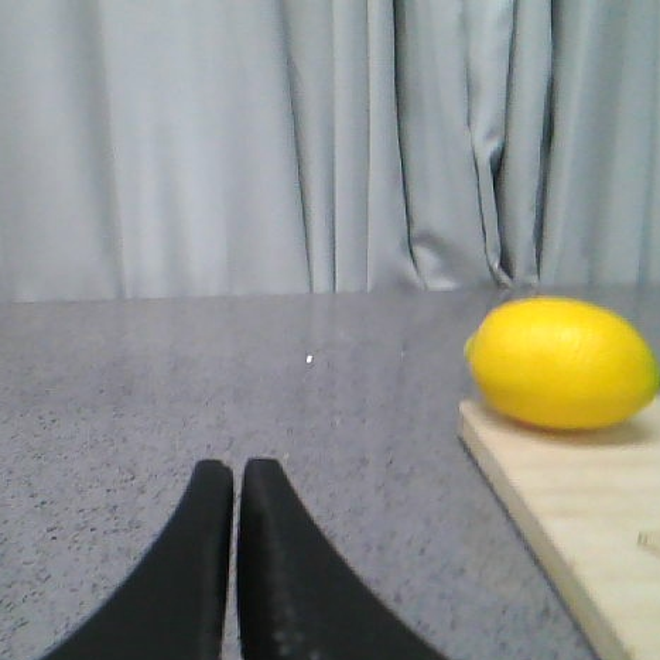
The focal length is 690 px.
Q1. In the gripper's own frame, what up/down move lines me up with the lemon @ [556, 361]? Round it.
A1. down by 7 cm

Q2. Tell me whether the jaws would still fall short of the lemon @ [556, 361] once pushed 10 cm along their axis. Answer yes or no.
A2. yes

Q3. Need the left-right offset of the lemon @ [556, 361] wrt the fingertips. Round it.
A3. right by 15 cm

